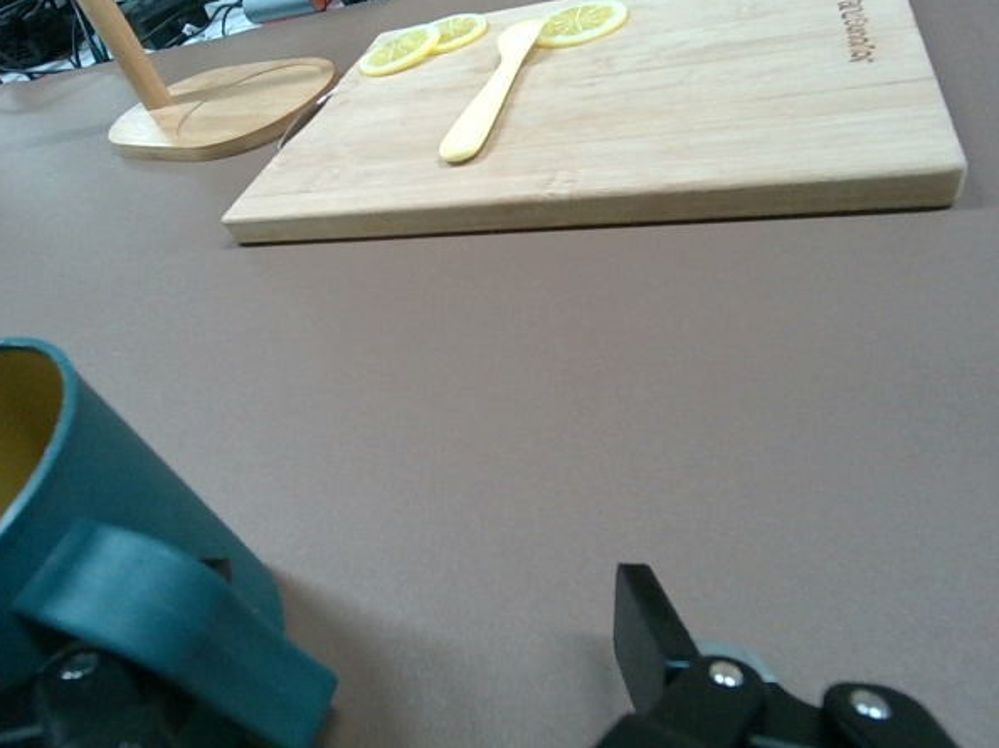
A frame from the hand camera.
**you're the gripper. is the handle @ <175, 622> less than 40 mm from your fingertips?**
No.

